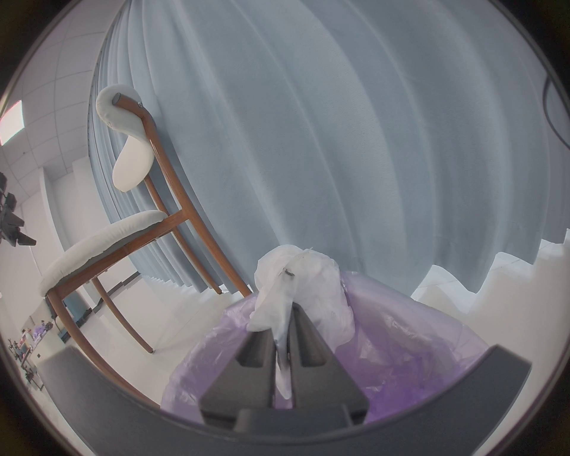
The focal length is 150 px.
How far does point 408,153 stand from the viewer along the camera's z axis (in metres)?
0.156

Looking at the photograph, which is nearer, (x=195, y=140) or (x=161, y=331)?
(x=195, y=140)

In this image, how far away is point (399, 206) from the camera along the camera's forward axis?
0.182m

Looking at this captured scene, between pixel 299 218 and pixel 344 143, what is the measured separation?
141 millimetres

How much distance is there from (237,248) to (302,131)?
11.97 inches

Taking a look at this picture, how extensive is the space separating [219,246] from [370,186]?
13.76 inches

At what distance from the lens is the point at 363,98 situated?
0.446ft

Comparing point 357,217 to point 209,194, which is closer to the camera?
point 357,217

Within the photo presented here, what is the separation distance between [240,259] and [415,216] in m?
0.384

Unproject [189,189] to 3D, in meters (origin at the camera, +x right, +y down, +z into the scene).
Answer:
(-0.229, -0.095, 0.334)

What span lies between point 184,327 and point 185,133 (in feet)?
2.371

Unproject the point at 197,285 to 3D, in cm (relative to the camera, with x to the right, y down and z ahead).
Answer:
(-41.9, 27.5, 66.1)

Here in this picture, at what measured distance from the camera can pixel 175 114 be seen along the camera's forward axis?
284 millimetres

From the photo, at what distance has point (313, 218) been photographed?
0.270m

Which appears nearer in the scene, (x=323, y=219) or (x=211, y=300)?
(x=323, y=219)

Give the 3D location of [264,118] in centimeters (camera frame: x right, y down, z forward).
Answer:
(-3.2, -17.8, 21.5)

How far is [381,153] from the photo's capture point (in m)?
0.164

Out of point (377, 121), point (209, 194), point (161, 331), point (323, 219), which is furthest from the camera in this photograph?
point (161, 331)

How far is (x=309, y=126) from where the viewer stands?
0.242 metres

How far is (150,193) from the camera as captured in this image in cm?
47.8

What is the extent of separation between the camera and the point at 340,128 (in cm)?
20.1

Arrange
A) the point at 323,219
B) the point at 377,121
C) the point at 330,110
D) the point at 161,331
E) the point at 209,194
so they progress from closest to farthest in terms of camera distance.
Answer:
the point at 377,121 < the point at 330,110 < the point at 323,219 < the point at 209,194 < the point at 161,331

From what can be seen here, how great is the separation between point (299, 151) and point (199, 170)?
245 mm
